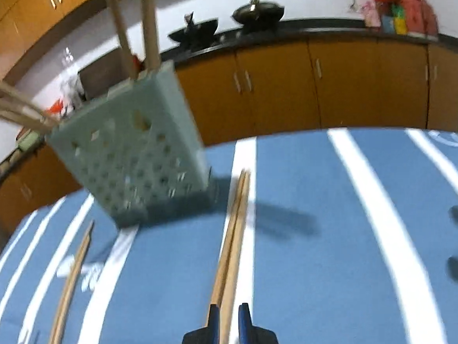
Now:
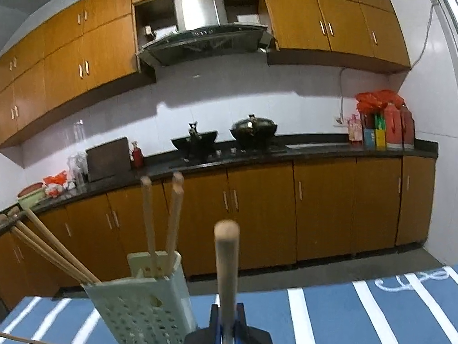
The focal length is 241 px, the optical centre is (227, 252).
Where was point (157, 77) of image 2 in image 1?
out of view
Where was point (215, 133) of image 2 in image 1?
[215, 22]
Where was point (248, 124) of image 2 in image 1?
[251, 8]
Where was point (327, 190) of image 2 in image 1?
[348, 69]
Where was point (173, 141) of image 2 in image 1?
[170, 36]
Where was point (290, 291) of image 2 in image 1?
[332, 132]
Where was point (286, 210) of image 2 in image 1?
[306, 89]
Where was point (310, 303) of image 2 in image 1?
[361, 142]
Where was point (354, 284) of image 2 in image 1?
[407, 131]
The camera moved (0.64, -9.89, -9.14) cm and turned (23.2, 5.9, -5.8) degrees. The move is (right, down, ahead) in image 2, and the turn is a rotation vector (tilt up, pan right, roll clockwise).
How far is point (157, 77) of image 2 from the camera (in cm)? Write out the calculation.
Match in image 1: out of view, so can't triangulate
Depth ≈ 146.5 cm
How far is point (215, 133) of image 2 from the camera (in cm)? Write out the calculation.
Match in image 1: (215, 22)
Lens distortion: too large to triangulate
Depth ≈ 141.9 cm
